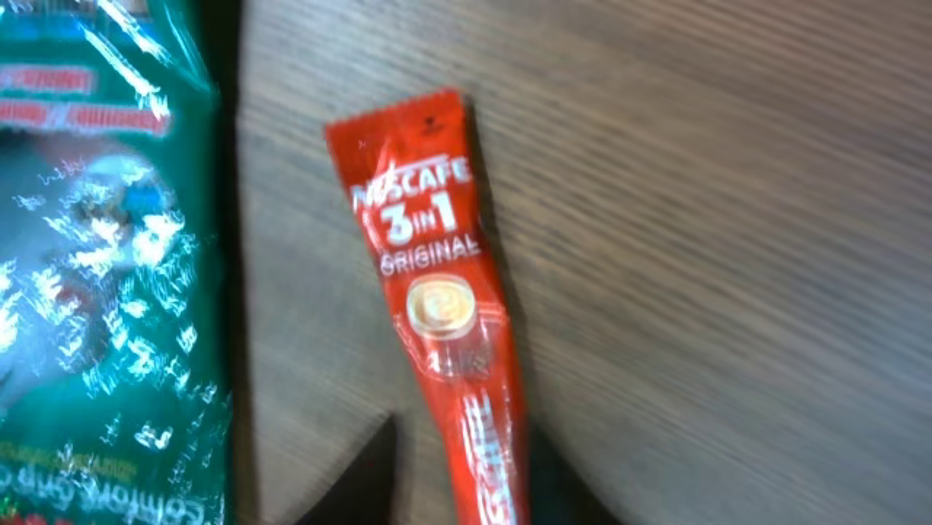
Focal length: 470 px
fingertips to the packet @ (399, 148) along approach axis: 4.3 cm
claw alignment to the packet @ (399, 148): 1.5 cm left and 4.8 cm up
